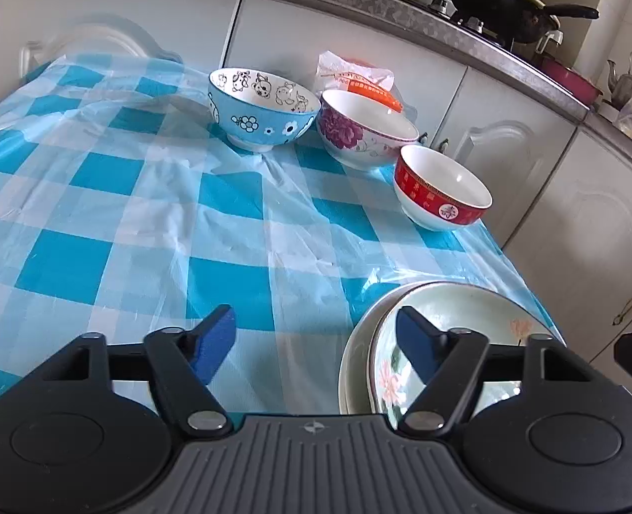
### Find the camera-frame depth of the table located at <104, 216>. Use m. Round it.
0.24m

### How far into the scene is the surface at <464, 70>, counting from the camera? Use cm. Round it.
54cm

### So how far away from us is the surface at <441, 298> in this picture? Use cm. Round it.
21cm

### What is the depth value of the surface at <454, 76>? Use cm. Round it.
55cm

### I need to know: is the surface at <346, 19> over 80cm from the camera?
No

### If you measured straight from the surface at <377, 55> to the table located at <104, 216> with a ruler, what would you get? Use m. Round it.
0.45m

